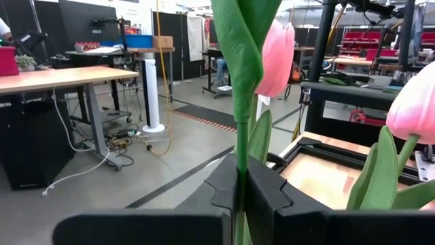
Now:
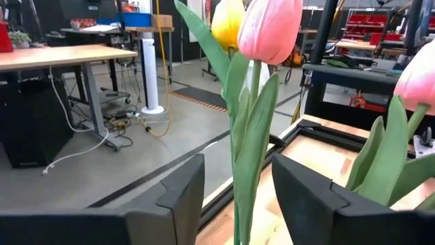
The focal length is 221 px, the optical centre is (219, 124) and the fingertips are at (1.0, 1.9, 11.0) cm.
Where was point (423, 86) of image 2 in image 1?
[411, 118]
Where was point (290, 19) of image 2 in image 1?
[282, 57]
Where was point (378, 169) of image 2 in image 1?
[372, 199]
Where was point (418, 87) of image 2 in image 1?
[407, 119]
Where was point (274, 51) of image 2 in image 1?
[269, 85]
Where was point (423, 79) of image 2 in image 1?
[411, 111]
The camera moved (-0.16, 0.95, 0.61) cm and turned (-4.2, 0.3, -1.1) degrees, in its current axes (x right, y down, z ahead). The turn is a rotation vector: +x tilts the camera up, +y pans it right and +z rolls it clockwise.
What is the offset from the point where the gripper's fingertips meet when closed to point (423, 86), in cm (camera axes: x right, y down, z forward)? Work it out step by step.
Match in image 1: (411, 118)
Lens distortion: small
Without the rotation = (411, 118) rotated by (4.2, -0.3, 1.1) degrees = (410, 105)
Parallax in y = 105 - 86 = 19 px
Pixels from centre = 105 - 124 = -19 px
Depth = (focal length * move down - pixels from centre * move ahead) / parallax = (221 * 0.95 - (-19) * 0.61) / 19 = (209.95 - (-11.59)) / 19 = 221.54 / 19 = 11.7 cm
Right of the camera = (x - centre x) * depth / focal length = (423 - 219) * 11.7 / 221 = 10.8 cm
Down from the camera = (y - centre y) * depth / focal length = (86 - 124) * 11.7 / 221 = -2.0 cm
From the fingertips = (right, down, depth) - fingertips = (10.8, -2.0, 11.7) - (1.0, 1.9, 11.0) = (9.8, -3.9, 0.7) cm
Would closing now pinch that exact spot? no
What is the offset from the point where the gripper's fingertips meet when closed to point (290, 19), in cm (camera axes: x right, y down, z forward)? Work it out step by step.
Match in image 1: (282, 57)
Lens distortion: small
Without the rotation = (282, 57) rotated by (4.2, -0.3, 1.1) degrees = (284, 40)
Parallax in y = 40 - 19 = 21 px
Pixels from centre = 40 - 124 = -84 px
Depth = (focal length * move down - pixels from centre * move ahead) / parallax = (221 * 0.95 - (-84) * 0.61) / 21 = (209.95 - (-51.24)) / 21 = 261.19 / 21 = 12.4 cm
Right of the camera = (x - centre x) * depth / focal length = (290 - 219) * 12.4 / 221 = 4.0 cm
Down from the camera = (y - centre y) * depth / focal length = (19 - 124) * 12.4 / 221 = -5.9 cm
From the fingertips = (right, down, depth) - fingertips = (4.0, -5.9, 12.4) - (1.0, 1.9, 11.0) = (3.0, -7.8, 1.4) cm
Would closing now pinch that exact spot? no
